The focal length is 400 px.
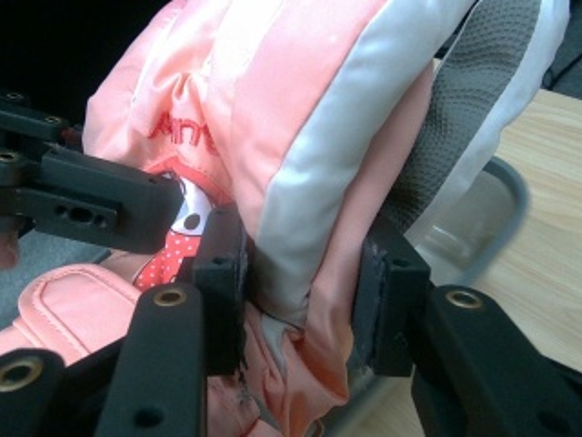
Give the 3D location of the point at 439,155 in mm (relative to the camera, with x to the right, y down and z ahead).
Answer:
(37, -16, 103)

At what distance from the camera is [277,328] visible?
91mm

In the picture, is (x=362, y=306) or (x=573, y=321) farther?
(x=573, y=321)

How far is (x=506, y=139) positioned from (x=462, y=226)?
123mm

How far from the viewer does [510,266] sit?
0.981 feet

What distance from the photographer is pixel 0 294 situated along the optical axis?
3.960 ft

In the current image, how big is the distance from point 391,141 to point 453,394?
1.80 inches

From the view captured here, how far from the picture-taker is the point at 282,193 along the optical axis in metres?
0.07

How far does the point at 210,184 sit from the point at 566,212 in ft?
1.02

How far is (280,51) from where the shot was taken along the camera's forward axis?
0.235 ft

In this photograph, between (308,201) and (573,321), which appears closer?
(308,201)

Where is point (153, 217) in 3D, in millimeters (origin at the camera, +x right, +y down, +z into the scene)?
(-32, 0, 89)

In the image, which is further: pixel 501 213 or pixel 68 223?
pixel 501 213

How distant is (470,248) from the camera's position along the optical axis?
1.005 feet

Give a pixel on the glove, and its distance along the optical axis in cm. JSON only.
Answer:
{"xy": [297, 137], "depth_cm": 7.1}

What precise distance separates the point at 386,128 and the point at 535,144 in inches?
13.54

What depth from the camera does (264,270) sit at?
87 mm

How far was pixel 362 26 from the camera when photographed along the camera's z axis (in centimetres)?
6.2
